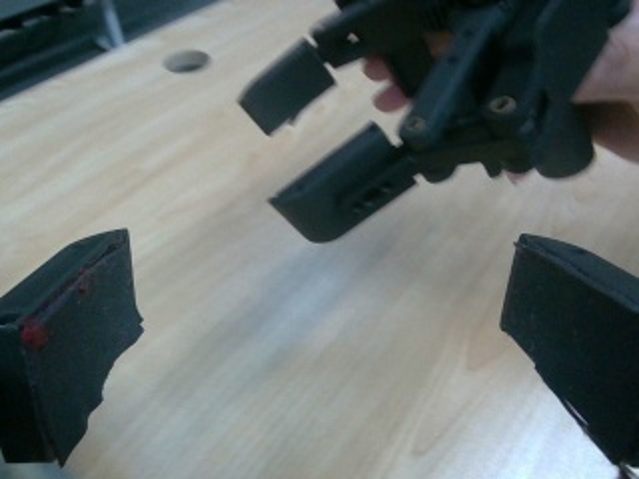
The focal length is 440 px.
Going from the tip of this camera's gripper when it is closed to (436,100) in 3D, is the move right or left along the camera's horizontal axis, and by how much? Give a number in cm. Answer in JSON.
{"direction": "right", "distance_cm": 3.5}

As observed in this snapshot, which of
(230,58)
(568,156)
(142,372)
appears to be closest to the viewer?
(568,156)

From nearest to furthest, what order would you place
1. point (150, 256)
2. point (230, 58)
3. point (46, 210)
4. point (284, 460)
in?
point (284, 460) < point (150, 256) < point (46, 210) < point (230, 58)

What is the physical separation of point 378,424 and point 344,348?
4.5cm

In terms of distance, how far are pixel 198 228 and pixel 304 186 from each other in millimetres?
194

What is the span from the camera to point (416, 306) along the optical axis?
0.908ft

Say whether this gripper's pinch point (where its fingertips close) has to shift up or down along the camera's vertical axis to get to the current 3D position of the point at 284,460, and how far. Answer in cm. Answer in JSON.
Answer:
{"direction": "down", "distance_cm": 10.3}

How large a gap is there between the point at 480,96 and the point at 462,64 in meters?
0.013

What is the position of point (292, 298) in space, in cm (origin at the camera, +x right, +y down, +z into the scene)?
(-1.8, 3.7, 27.5)

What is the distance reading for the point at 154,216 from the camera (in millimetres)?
315

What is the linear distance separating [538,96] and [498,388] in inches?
6.63

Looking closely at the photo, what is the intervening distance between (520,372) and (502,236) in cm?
10.1

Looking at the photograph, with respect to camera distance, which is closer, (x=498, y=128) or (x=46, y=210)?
(x=498, y=128)

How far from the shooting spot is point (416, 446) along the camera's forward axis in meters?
0.224

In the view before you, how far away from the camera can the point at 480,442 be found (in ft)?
0.746

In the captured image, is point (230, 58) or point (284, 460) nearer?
point (284, 460)

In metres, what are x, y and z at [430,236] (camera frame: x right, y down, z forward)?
(0.077, -0.002, 0.314)

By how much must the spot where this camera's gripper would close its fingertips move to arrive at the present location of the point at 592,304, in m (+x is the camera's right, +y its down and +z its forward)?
(0.047, 0.003, -0.036)

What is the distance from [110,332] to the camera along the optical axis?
74mm

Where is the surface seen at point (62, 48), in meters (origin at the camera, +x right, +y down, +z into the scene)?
(-1.023, -0.762, 1.633)

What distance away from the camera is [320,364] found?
24.9 cm

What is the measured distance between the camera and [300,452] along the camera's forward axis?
0.716 feet

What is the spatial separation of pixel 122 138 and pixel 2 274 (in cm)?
15.4

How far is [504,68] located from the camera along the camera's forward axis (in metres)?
0.140

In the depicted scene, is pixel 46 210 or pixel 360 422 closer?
pixel 360 422

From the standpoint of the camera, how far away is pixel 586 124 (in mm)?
182

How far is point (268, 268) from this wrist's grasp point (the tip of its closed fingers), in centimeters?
17.9
